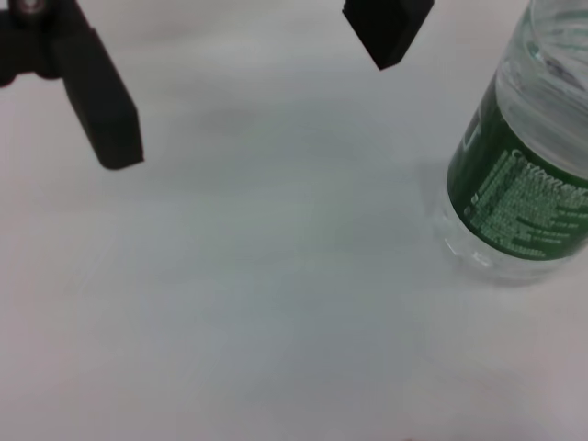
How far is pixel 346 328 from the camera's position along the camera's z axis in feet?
0.701

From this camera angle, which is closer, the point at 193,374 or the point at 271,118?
the point at 193,374

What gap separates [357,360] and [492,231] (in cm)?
6.8

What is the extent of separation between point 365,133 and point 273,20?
0.082m

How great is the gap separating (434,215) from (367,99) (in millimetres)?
67

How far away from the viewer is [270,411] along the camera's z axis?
0.653ft

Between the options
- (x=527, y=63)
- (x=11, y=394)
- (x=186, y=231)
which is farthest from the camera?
(x=186, y=231)

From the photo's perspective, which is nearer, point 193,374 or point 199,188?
point 193,374

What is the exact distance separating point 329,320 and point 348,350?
0.014 meters

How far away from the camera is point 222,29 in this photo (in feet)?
0.925

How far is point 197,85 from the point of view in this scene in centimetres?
26.5

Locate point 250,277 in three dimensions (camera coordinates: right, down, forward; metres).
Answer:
(-0.020, 0.022, 0.222)

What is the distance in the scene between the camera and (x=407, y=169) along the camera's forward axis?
0.248m

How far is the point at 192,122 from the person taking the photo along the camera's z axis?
255 mm

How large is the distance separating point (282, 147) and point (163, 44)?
84 mm

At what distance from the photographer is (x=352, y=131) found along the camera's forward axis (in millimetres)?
256

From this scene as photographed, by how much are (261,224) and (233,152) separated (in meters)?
0.038

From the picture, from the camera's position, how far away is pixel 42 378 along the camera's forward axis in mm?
201

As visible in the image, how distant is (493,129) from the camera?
0.167 m

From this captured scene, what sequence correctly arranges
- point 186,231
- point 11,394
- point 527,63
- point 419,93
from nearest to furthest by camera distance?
point 527,63 < point 11,394 < point 186,231 < point 419,93

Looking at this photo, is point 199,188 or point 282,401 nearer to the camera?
point 282,401

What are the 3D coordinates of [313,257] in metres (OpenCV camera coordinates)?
(0.006, 0.015, 0.227)

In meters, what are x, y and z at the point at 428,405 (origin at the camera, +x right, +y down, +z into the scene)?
(0.046, 0.066, 0.202)
